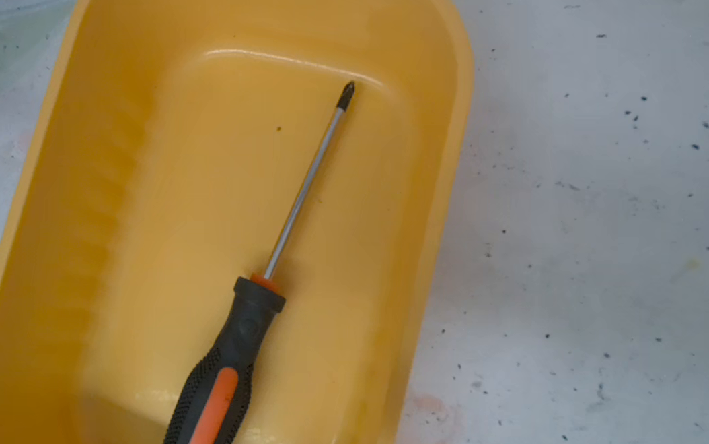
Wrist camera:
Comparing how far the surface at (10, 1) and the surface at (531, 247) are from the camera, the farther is the surface at (10, 1).
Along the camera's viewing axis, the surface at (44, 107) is 0.17 metres out.
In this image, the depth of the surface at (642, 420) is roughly 0.21 metres.
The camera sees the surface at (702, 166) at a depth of 0.23 metres.
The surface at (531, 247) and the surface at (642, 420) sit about 0.08 metres from each other.
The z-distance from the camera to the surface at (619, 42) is 0.24 metres.
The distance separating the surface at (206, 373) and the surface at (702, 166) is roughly 0.24 metres.
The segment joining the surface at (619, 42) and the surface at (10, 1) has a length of 0.34 metres.
